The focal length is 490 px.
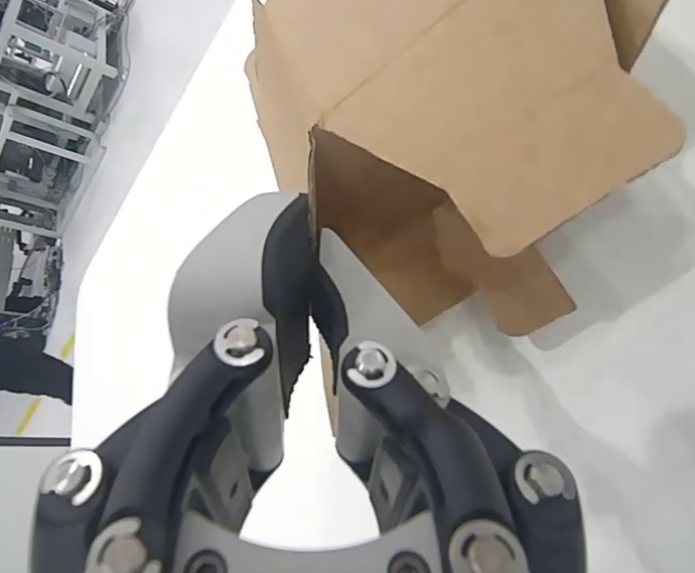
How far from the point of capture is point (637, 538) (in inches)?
4.95

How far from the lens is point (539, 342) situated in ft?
0.500

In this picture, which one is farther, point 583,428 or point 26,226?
point 26,226

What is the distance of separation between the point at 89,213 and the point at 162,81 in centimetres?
124.1

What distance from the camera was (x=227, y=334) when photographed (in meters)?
0.090

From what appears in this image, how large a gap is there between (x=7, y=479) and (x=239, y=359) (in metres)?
0.756

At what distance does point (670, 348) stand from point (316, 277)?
0.092 m

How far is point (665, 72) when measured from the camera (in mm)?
137

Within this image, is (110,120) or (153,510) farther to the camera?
(110,120)

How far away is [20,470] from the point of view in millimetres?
660

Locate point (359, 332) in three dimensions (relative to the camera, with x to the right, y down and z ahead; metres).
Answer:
(0.002, 0.010, 0.102)

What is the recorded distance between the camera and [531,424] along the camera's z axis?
0.491 ft

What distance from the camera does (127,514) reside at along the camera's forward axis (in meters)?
0.067

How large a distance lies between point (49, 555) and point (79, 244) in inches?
149.75

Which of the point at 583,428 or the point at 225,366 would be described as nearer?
the point at 225,366

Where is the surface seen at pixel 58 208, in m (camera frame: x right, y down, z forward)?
(-2.467, -0.650, 3.880)

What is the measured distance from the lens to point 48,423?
9.976 feet
